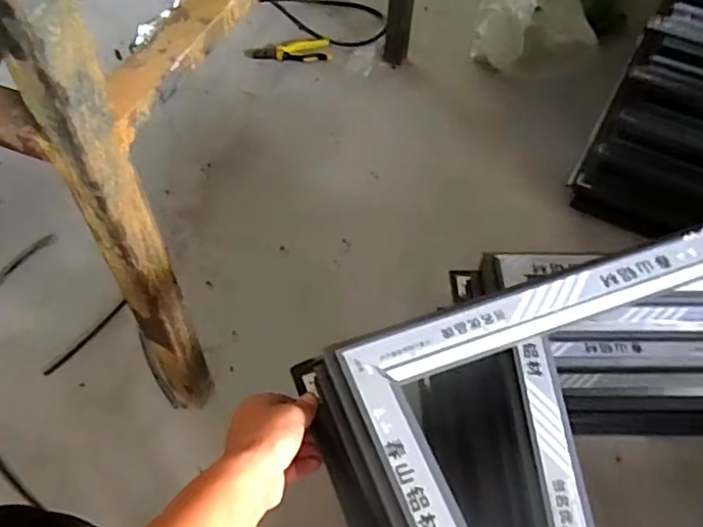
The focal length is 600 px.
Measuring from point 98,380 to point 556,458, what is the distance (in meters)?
0.74

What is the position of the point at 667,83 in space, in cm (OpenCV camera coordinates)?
(46.9, -26.9, 93.7)

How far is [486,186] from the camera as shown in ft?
4.09

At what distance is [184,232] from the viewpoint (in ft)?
3.82

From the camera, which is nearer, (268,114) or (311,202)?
(311,202)

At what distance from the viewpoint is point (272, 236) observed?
3.853ft

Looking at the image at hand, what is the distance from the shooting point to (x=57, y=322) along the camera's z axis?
1.02m

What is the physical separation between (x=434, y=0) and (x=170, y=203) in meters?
0.90

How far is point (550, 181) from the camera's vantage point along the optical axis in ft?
4.06

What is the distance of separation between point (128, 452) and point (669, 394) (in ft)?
2.60

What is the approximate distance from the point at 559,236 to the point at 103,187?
83.4 cm

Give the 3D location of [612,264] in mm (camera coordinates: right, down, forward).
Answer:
(232, 0, 557)

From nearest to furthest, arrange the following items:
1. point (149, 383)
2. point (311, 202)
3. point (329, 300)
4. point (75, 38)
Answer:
point (75, 38) < point (149, 383) < point (329, 300) < point (311, 202)

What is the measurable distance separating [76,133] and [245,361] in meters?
0.61

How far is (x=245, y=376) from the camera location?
3.303 ft

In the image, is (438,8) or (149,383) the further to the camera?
(438,8)

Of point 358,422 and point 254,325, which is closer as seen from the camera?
point 358,422

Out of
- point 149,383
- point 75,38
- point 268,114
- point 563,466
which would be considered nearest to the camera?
point 75,38

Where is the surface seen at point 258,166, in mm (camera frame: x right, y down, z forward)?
(-201, -207, 1280)

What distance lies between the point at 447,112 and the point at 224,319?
700 mm

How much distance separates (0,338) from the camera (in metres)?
1.02

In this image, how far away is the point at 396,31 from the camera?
4.513 ft

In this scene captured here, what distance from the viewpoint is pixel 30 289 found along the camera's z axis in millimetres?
1060
